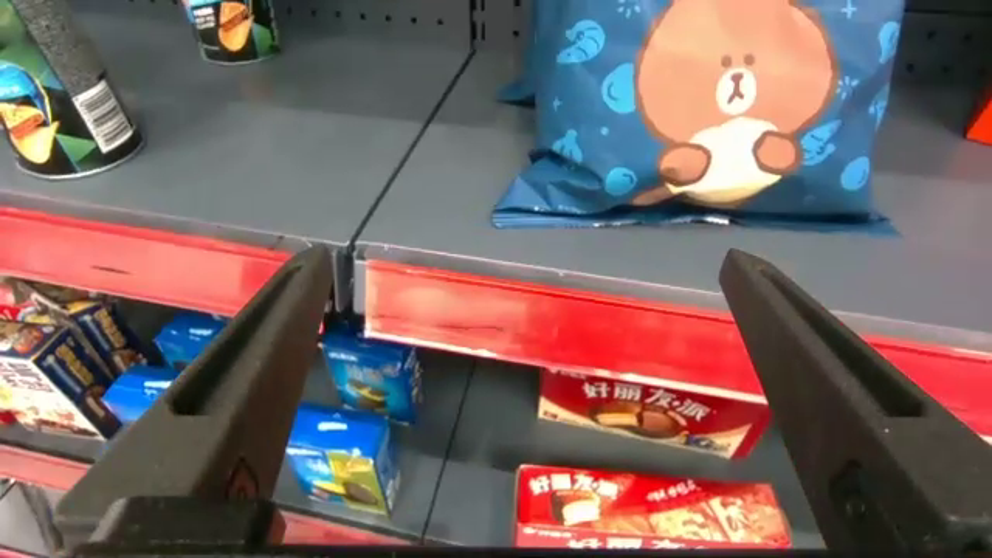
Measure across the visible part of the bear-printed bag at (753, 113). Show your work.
Actual size ≈ 16.7 cm
Edges: (537, 113), (882, 113)
Size in pixels = 882 − 537 = 345 px
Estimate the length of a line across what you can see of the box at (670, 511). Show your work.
Actual size ≈ 24.8 cm
Edges: (517, 505), (785, 517)
Size in pixels = √((785 − 517)² + (517 − 505)²) = 268 px
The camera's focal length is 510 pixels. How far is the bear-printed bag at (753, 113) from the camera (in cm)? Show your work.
Distance = focal length × actual size ÷ size in pixels = 510 × 16.7 ÷ 345 = 24.7 cm
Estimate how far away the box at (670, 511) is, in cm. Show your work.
Distance = focal length × actual size ÷ size in pixels = 510 × 24.8 ÷ 268 = 47.2 cm
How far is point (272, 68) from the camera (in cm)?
42.1
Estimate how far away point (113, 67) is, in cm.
41.9
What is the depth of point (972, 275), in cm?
25.4
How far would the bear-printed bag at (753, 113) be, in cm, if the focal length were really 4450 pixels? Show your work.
Distance = focal length × actual size ÷ size in pixels = 4450 × 16.7 ÷ 345 = 215.4 cm
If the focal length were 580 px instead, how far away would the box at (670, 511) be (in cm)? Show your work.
Distance = focal length × actual size ÷ size in pixels = 580 × 24.8 ÷ 268 = 53.7 cm
